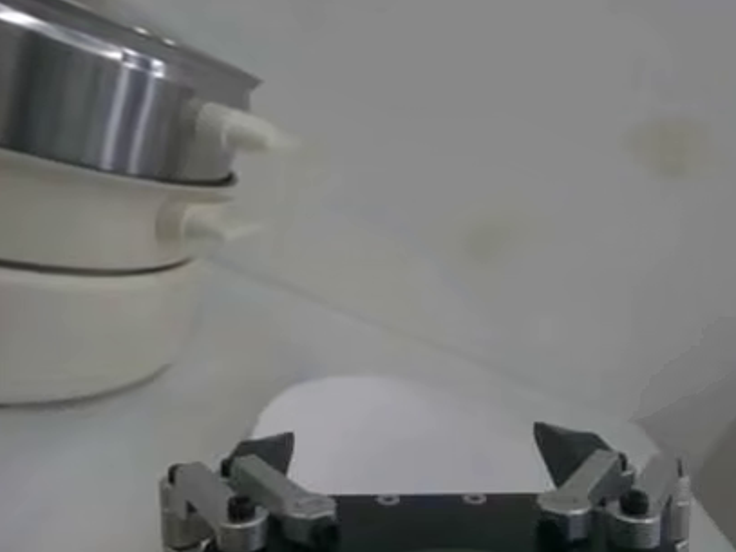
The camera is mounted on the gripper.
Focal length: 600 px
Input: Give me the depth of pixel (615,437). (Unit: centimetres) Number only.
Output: 66
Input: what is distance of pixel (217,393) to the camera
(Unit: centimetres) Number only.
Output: 45
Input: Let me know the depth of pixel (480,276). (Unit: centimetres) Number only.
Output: 72
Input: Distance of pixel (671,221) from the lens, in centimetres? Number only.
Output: 68
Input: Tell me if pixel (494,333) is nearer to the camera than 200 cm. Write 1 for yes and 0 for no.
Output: 1
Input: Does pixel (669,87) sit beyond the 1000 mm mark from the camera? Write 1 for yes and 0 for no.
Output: 0
